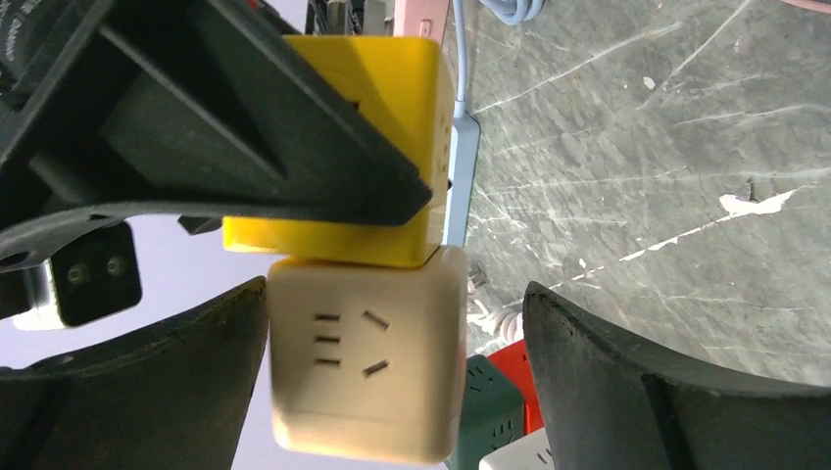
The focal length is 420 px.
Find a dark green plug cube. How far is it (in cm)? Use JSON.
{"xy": [492, 425], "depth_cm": 28.0}
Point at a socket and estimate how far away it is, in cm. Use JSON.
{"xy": [367, 322], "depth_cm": 11.5}
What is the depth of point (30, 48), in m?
0.121
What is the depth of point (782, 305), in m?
0.207
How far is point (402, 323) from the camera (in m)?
0.113
